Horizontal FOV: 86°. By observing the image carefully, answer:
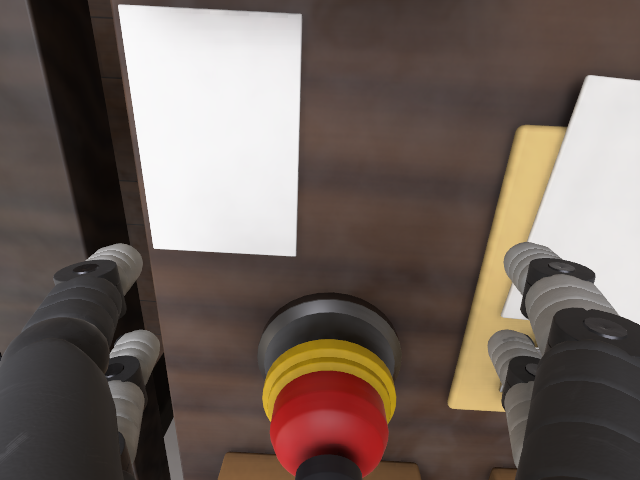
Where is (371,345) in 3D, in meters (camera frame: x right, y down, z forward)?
(0.034, 0.069, 0.225)

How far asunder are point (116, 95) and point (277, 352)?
925 mm

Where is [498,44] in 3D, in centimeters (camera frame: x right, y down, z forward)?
(8.9, -9.7, 17.1)

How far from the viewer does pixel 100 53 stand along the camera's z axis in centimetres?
84.2

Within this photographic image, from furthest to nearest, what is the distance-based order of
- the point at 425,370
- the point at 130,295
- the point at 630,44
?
the point at 130,295 > the point at 425,370 > the point at 630,44

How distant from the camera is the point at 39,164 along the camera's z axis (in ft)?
0.655

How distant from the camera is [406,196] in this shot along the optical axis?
0.201 m

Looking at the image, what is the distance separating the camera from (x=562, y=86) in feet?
0.581

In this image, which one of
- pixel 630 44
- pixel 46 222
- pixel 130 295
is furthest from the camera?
pixel 130 295

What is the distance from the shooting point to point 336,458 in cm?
15.7

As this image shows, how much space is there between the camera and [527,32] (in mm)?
168

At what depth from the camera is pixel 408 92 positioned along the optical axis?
0.591 ft

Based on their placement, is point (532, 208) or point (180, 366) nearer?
point (532, 208)

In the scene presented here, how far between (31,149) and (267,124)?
137 mm

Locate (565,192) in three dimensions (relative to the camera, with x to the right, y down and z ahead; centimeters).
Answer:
(13.3, -2.6, 18.7)

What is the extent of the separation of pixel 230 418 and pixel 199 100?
0.233 meters

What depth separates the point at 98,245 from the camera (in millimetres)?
232

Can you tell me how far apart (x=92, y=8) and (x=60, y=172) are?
874 mm

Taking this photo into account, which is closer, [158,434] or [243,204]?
[243,204]

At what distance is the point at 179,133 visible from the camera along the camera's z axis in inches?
7.44

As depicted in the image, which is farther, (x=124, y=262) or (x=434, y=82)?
(x=434, y=82)

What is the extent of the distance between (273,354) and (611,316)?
7.52 inches

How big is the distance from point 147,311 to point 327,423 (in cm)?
112.2
